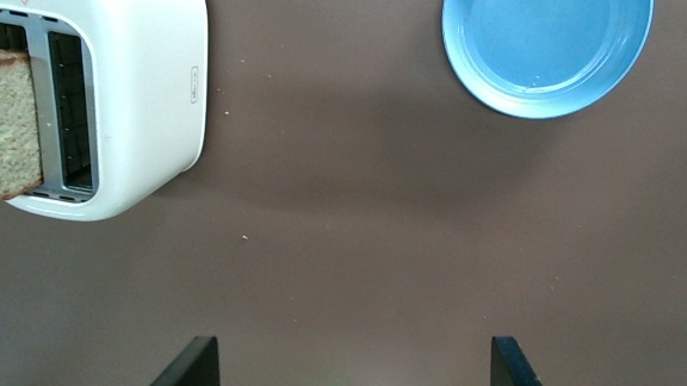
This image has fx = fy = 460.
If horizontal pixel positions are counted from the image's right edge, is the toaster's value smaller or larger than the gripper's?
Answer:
larger
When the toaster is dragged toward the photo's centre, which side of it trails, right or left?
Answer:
left
